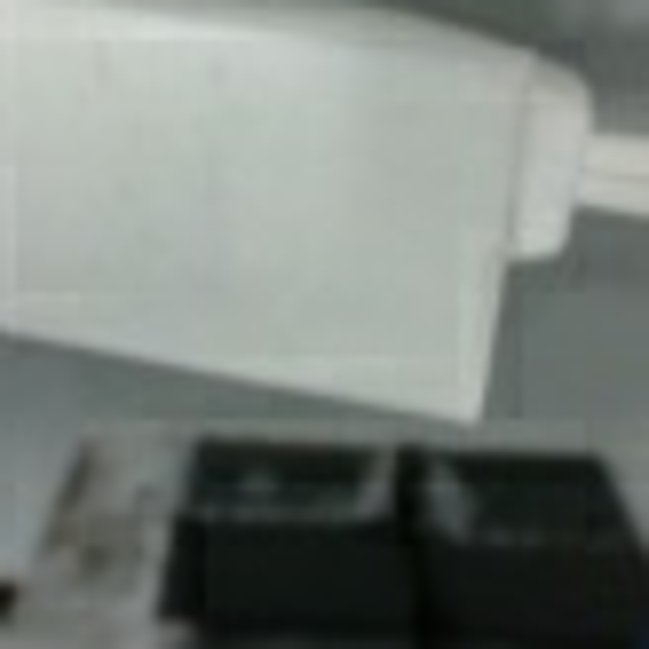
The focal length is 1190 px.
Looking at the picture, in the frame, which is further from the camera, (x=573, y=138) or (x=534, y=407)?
(x=534, y=407)

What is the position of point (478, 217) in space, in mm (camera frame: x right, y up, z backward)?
(12, 8, -95)

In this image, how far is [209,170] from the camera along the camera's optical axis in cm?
9.4

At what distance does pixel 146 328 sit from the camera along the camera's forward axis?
0.10 m

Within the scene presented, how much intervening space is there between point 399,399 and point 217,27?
34 mm

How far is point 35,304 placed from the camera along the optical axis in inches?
3.97

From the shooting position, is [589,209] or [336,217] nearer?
[336,217]

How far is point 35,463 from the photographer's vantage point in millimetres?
139

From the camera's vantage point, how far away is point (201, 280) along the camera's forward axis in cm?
9.8

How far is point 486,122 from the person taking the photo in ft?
0.30

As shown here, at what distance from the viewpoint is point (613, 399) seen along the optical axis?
0.441 feet

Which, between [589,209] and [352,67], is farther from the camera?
[589,209]

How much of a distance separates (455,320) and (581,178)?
2.1cm

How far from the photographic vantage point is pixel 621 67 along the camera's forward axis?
0.12 m

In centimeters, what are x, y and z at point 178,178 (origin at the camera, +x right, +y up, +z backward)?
(-1.1, 1.1, -9.5)

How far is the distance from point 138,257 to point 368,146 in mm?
21

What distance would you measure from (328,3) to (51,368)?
0.05 metres

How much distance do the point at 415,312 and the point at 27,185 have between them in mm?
33

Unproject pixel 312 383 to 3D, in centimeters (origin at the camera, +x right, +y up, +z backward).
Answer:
(-0.1, -0.5, -10.2)

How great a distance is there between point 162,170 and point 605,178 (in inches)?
1.63

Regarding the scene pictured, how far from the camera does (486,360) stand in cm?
9.9
